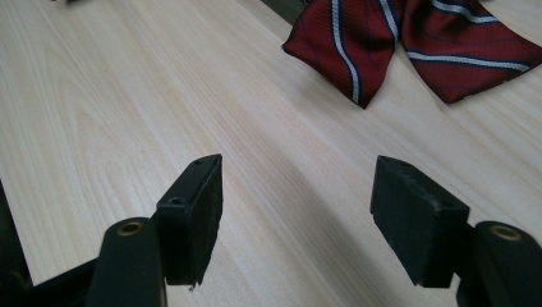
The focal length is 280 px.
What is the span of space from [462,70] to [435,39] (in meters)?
0.03

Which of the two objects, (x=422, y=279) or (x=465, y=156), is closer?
(x=422, y=279)

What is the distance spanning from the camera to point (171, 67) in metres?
0.20

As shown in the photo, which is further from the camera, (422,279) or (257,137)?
(257,137)

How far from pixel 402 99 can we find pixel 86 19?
0.26 m

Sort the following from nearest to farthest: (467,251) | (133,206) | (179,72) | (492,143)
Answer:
(467,251)
(492,143)
(133,206)
(179,72)

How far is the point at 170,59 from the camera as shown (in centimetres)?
20.5

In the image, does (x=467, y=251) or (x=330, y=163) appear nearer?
(x=467, y=251)

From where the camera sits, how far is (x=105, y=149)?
0.19 metres

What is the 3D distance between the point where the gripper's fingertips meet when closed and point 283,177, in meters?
0.05

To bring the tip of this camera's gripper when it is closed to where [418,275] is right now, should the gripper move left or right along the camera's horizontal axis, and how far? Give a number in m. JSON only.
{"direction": "right", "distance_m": 0.031}

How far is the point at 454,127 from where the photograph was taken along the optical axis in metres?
0.15

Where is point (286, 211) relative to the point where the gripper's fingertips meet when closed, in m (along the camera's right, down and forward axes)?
(0.000, 0.023, 0.041)

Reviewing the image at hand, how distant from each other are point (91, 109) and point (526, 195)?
27.1 cm

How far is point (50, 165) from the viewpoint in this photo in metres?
0.19

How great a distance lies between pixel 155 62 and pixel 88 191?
102 mm

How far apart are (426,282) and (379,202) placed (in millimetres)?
29

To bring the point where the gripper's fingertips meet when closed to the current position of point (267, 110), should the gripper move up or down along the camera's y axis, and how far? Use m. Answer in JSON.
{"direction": "up", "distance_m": 0.036}

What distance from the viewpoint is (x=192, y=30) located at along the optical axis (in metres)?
0.21

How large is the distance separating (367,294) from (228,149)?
0.11 metres

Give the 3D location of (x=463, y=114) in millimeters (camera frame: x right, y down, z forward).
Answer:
(109, -23, 156)

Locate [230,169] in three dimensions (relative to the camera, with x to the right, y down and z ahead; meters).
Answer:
(-0.024, 0.009, 0.167)

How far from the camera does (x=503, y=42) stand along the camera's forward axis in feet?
0.53

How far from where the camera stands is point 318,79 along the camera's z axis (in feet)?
0.58

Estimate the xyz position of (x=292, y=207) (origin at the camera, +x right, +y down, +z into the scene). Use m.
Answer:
(0.012, 0.030, 0.154)

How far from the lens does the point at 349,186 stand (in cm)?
15.2

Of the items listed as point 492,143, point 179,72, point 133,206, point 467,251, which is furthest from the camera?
point 179,72
